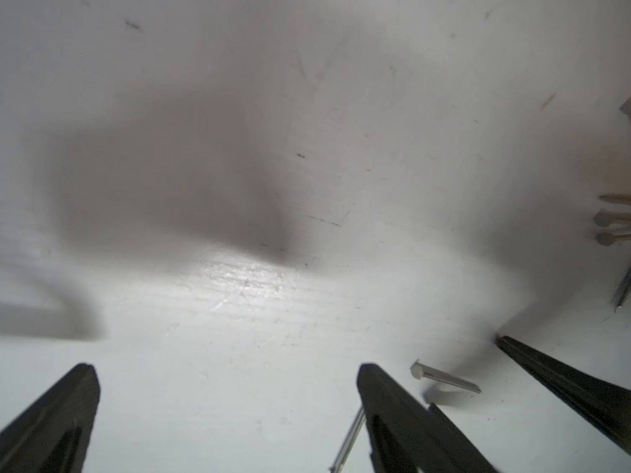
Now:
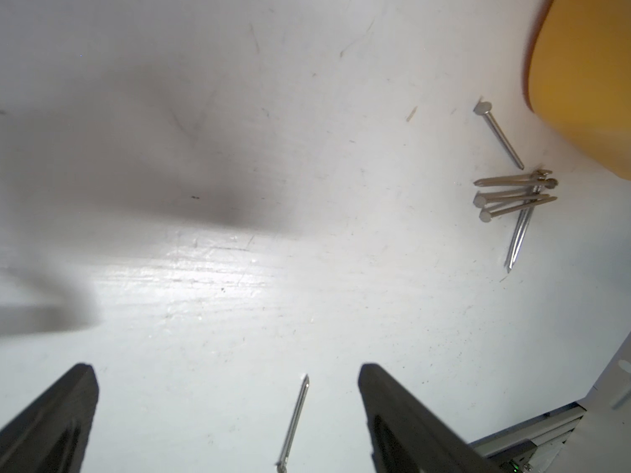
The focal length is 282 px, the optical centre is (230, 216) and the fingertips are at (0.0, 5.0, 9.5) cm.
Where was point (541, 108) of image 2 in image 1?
out of view
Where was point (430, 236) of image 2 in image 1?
[535, 250]
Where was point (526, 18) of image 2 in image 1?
out of view
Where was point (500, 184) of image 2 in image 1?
[630, 204]
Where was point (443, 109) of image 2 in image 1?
[584, 101]
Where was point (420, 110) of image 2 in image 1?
[558, 98]
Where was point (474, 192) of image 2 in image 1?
[598, 207]
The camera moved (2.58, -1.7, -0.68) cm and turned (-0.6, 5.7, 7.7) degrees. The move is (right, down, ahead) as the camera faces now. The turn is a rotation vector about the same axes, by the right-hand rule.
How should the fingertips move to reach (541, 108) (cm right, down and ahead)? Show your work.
Same point in image 1: out of view, so can't triangulate
Depth ≈ 15.5 cm
Right of the camera ≈ 17.2 cm
Down from the camera ≈ -5.6 cm
From the fingertips = (right, down, depth) - fingertips = (17.2, -5.6, 15.5) - (0.0, 5.0, 9.5) = (17.2, -10.6, 6.0) cm
If I closed now, would that point be between the fingertips? no
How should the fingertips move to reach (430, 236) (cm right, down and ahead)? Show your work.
Same point in image 1: (535, 250)
Lens distortion: small
Corrected for the turn = (535, 250) rotated by (0.6, -5.7, -7.7) degrees = (481, 208)
Parallax in x = 481 - 430 = 51 px
Pixels from centre = 481 - 230 = 251 px
Depth = (focal length · move right - pixels from centre · move ahead) / parallax = (282 · 2.58 - 251 · (-0.68)) / 51 = (727.56 - (-170.68)) / 51 = 898.24 / 51 = 17.6 cm
Right of the camera = (x - centre x) · depth / focal length = (430 - 230) · 17.6 / 282 = 12.5 cm
Down from the camera = (y - centre y) · depth / focal length = (236 - 216) · 17.6 / 282 = 1.2 cm
From the fingertips = (right, down, depth) - fingertips = (12.5, 1.2, 17.6) - (0.0, 5.0, 9.5) = (12.5, -3.8, 8.1) cm
If I closed now, would that point be between the fingertips? no
